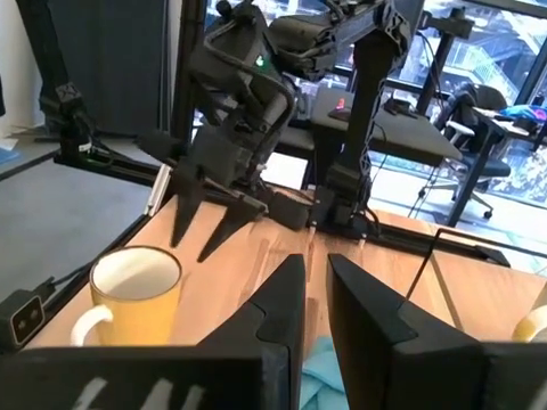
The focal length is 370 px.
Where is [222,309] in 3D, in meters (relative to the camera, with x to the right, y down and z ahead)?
(-0.074, 0.153, 0.546)

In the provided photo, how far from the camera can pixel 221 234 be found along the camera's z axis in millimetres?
381

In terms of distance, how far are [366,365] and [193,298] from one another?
1.678ft

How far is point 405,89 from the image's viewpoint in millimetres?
3309

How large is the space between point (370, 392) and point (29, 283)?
6.518ft

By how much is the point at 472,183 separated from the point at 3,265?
9.896 feet

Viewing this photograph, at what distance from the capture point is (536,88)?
136.95 inches

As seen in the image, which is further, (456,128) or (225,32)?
(456,128)

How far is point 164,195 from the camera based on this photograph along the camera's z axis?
31.47 inches

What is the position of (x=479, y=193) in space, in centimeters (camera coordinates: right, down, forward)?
(216.1, -12.5, 381.2)

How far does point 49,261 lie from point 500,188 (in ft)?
13.10

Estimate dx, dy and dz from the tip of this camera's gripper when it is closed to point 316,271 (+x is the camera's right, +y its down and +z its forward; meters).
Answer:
(0.064, 0.102, 0.562)

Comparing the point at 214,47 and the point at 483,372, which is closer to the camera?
the point at 483,372

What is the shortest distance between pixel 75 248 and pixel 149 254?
175.5 centimetres

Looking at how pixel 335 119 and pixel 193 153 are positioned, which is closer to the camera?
pixel 193 153

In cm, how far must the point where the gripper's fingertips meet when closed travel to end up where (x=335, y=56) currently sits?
32.7

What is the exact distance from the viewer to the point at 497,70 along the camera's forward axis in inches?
137.27

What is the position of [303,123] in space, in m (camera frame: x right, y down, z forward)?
(0.104, -0.277, 1.264)

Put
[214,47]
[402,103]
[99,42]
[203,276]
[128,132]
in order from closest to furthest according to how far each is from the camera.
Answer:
[214,47] → [203,276] → [402,103] → [99,42] → [128,132]

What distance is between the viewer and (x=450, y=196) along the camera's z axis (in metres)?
3.49

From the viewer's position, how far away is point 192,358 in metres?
0.04

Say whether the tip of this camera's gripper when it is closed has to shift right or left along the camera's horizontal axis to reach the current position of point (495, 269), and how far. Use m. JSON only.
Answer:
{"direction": "right", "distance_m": 0.295}

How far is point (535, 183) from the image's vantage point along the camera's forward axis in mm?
3665

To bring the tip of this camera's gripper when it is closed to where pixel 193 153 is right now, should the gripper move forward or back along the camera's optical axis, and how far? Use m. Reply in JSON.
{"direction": "forward", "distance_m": 0.242}

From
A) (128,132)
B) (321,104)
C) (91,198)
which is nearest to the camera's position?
(321,104)

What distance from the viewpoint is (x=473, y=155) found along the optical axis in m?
3.10

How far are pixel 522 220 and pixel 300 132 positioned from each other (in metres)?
3.29
